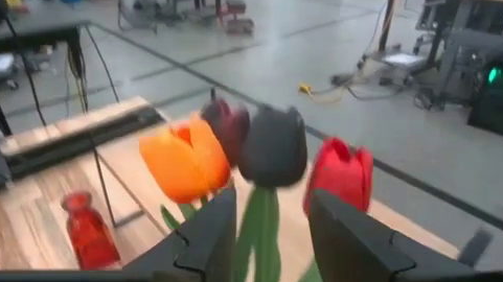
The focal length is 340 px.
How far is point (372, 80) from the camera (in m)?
2.996
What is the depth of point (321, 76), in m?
3.103
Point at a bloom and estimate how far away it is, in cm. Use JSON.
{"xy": [340, 177], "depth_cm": 16.8}
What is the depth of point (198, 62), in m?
3.445
